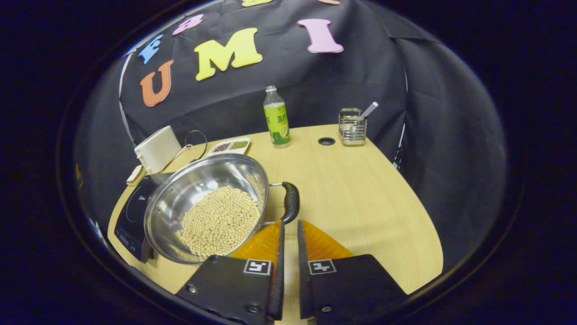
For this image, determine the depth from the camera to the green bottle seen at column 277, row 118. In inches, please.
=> 15.9 in
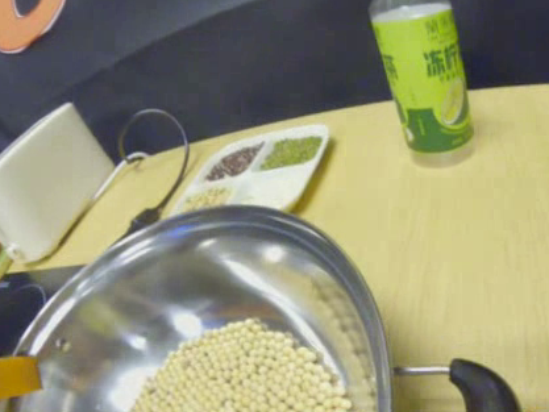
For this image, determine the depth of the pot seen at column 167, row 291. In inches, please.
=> 11.8 in
